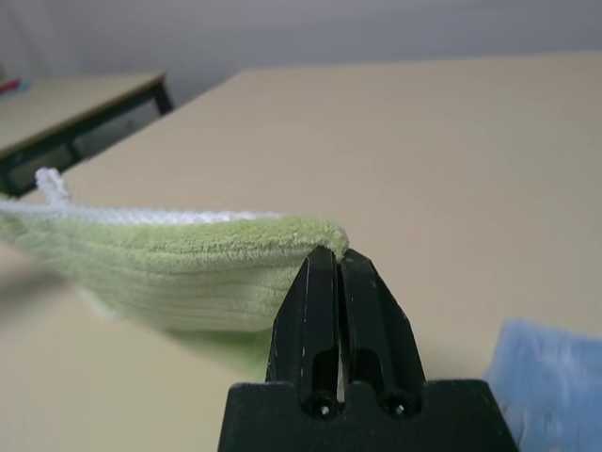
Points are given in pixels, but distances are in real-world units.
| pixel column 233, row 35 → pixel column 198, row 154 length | 898 millimetres |
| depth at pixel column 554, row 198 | 418 millimetres |
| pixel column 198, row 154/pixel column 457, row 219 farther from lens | Pixel column 198, row 154 |
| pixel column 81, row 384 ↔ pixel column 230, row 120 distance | 642 millimetres |
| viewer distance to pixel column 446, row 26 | 990 millimetres |
